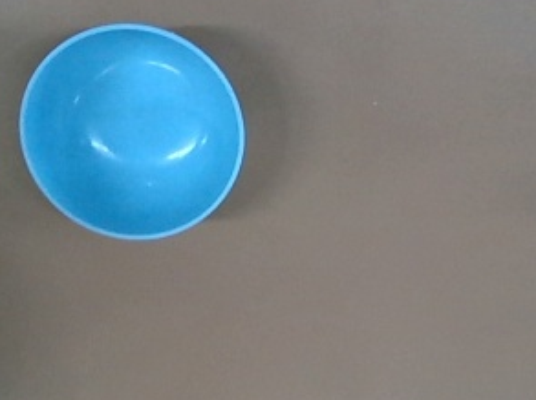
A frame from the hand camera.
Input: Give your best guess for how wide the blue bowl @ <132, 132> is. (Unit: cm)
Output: I'd say 13.7 cm.
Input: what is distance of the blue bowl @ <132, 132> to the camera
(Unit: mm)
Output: 474 mm.
